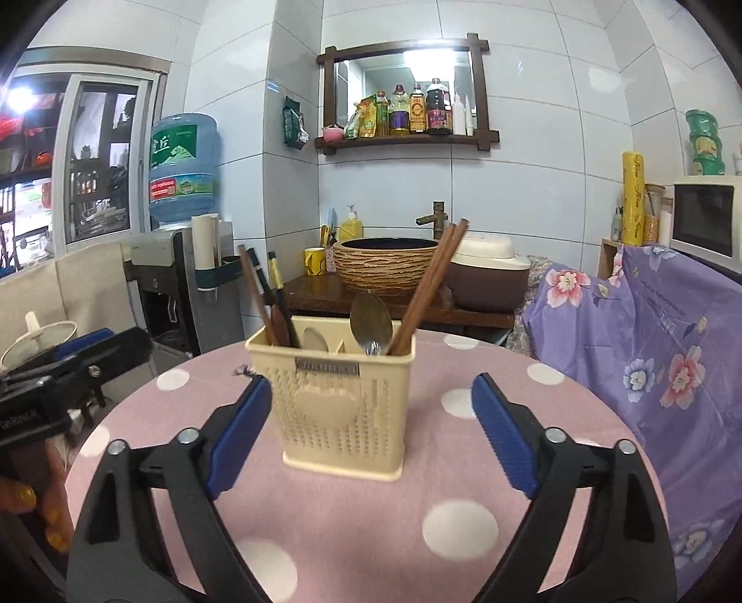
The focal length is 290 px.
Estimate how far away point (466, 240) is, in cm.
68.5
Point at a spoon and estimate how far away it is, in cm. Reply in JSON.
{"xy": [369, 315], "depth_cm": 23.2}
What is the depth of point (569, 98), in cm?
76.3
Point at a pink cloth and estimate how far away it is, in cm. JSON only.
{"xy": [354, 541], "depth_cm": 18.4}
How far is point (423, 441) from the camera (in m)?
0.308
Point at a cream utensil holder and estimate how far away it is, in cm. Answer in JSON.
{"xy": [338, 413], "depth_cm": 23.0}
